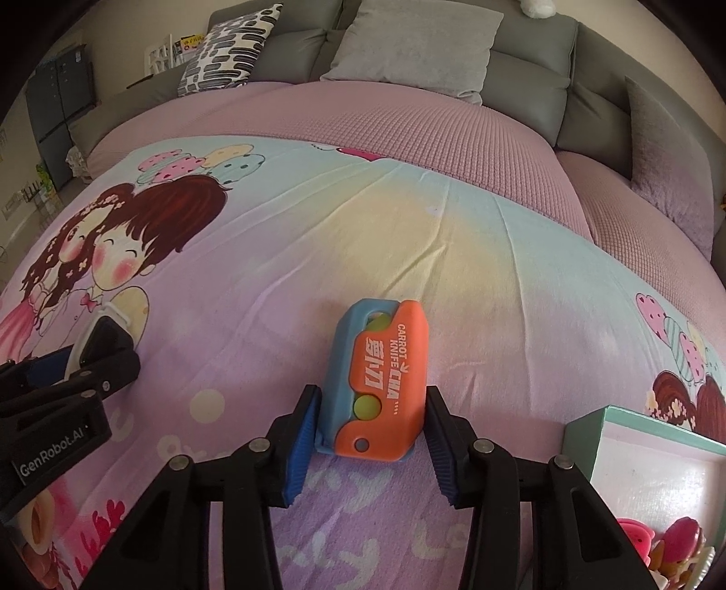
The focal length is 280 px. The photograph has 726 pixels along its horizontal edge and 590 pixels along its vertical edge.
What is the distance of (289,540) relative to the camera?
0.085m

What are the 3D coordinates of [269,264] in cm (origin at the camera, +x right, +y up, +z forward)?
(-5.8, 3.3, 15.5)

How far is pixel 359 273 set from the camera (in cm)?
15.5

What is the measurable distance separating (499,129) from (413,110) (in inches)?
6.49

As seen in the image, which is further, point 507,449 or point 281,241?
point 281,241

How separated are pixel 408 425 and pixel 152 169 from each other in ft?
1.246

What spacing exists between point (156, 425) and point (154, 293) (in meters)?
0.085

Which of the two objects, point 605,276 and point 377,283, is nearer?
point 377,283

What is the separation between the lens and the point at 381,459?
0.094m

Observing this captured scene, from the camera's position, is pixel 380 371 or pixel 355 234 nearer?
pixel 380 371

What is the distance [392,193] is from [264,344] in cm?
14.8

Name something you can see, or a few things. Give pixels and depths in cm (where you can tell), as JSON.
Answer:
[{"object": "patterned pillow", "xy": [227, 50]}, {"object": "watch", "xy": [81, 345]}, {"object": "pink waffle blanket", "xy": [409, 136], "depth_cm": 29.5}, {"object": "mint-green open box", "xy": [645, 477]}]

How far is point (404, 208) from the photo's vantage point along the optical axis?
19.0 cm

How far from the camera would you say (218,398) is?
114 millimetres

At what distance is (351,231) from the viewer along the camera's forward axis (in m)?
0.172

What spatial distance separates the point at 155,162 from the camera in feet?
0.788

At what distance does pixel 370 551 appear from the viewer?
0.276ft

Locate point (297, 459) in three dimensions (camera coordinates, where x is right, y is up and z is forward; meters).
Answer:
(-0.022, -0.043, 0.077)
